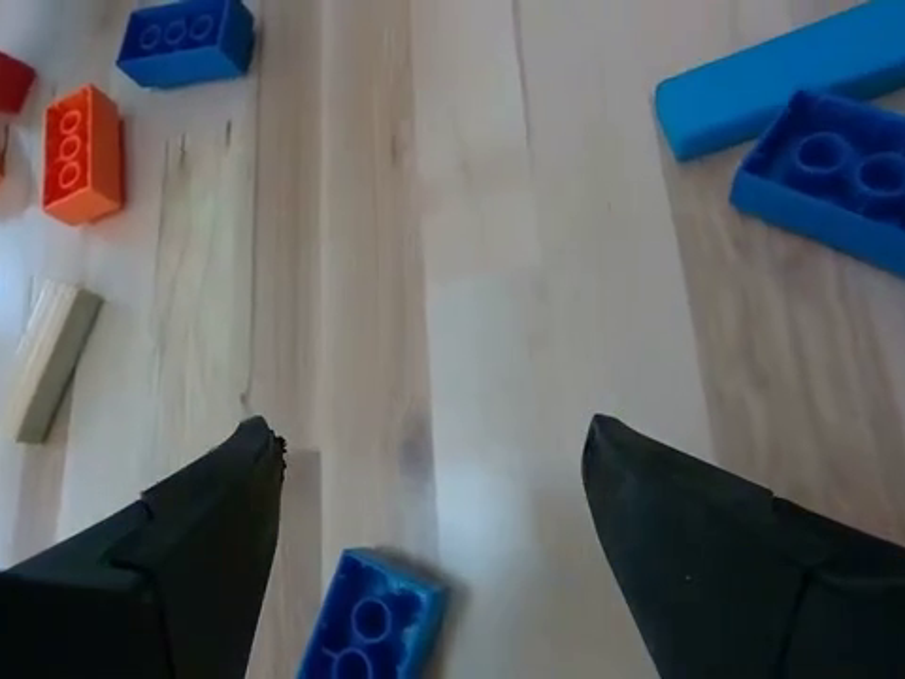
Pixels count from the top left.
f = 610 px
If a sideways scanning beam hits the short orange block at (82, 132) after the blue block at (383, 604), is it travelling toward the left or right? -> left
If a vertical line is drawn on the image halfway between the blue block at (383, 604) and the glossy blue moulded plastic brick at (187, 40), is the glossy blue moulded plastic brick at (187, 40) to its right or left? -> left
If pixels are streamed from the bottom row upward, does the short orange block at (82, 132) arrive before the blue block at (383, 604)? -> no
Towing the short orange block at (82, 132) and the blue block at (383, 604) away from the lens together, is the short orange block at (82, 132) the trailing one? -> no
